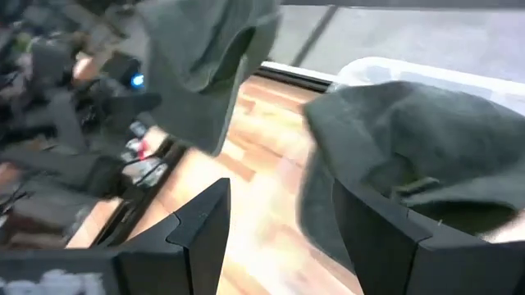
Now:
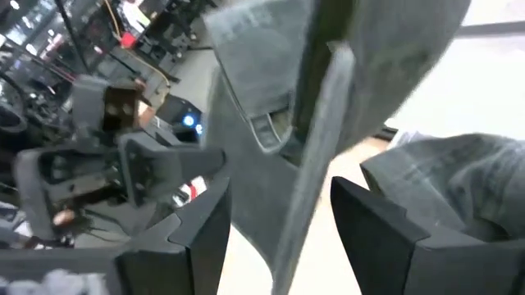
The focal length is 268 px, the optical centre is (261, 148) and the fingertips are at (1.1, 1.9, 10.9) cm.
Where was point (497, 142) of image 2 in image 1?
[418, 87]
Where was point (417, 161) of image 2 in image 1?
[349, 105]
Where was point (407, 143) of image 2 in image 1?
[343, 90]
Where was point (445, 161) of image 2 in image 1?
[373, 104]
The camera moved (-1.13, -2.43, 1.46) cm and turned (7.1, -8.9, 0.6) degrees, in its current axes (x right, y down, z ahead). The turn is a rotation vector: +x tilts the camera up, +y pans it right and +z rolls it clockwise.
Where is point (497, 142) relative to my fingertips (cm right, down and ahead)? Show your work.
Match in image 1: (418, 87)
Lens distortion: small
Without the rotation = (418, 87) rotated by (-7.1, 8.9, -0.6) degrees = (475, 114)
Disparity in y = 114 - 142 = -28 px
Pixels from centre = 114 - 148 = -34 px
Depth = (focal length * move down - pixels from centre * move ahead) / disparity = (268 * (-2.43) - (-34) * 1.46) / (-28) = (-651.24 - (-49.64)) / (-28) = -601.6 / (-28) = 21.5 cm
Right of the camera: about 19.2 cm
Down from the camera: about -0.5 cm
Offset = (right, down, depth) - fingertips = (19.2, -0.5, 21.5) - (1.1, 1.9, 10.9) = (18.1, -2.4, 10.6) cm
Between the fingers? no
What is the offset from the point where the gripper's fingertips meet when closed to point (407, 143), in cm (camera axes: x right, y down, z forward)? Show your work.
Match in image 1: (343, 90)
Lens distortion: small
Without the rotation = (343, 90) rotated by (-7.1, 8.9, -0.6) degrees = (389, 120)
Disparity in y = 120 - 143 = -23 px
Pixels from centre = 120 - 148 = -28 px
Depth = (focal length * move down - pixels from centre * move ahead) / disparity = (268 * (-2.43) - (-28) * 1.46) / (-23) = (-651.24 - (-40.88)) / (-23) = -610.36 / (-23) = 26.5 cm
Right of the camera = (x - centre x) * depth / focal length = (407 - 261) * 26.5 / 268 = 14.4 cm
Down from the camera = (y - centre y) * depth / focal length = (143 - 148) * 26.5 / 268 = -0.5 cm
Offset = (right, down, depth) - fingertips = (14.4, -0.5, 26.5) - (1.1, 1.9, 10.9) = (13.3, -2.4, 15.6) cm
Between the fingers? no
